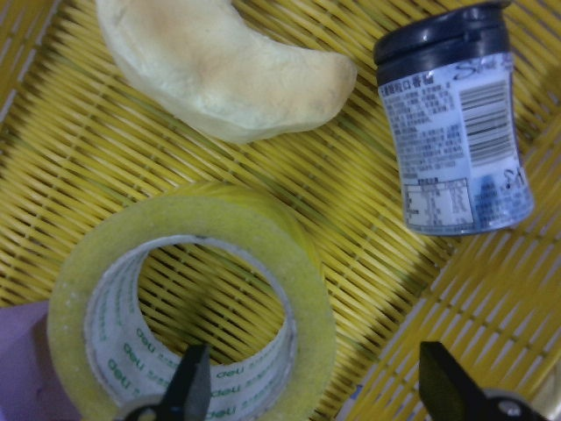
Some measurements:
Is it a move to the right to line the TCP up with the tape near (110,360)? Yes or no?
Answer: no
